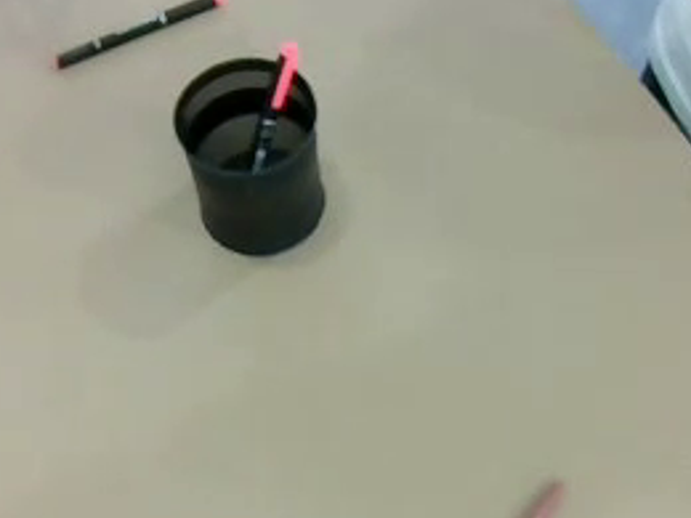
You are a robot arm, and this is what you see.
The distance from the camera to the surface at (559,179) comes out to 63.4 centimeters.
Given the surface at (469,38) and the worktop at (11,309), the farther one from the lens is the surface at (469,38).
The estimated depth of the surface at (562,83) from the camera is 67.1 centimeters.
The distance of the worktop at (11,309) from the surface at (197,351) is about 13.0 centimeters.
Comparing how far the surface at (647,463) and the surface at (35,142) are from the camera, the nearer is the surface at (647,463).
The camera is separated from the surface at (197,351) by 58.4 centimeters.
